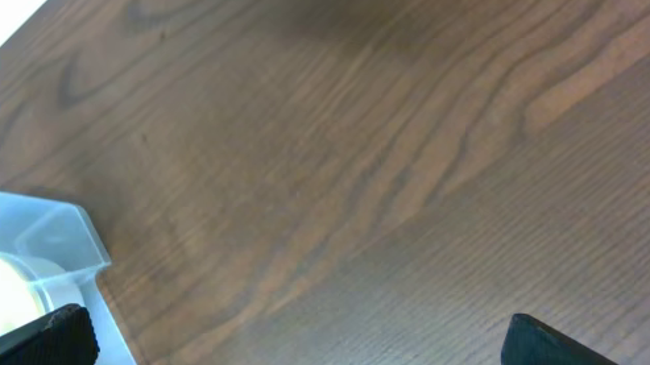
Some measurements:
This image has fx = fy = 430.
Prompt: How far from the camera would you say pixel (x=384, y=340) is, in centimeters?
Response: approximately 29.7 cm

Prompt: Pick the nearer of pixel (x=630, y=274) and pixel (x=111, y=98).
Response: pixel (x=630, y=274)

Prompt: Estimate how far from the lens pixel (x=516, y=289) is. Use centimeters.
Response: approximately 28.3 cm

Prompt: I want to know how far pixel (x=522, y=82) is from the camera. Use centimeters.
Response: approximately 29.1 cm

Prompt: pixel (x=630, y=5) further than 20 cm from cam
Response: yes

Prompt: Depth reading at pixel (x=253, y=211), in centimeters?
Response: approximately 32.2 cm

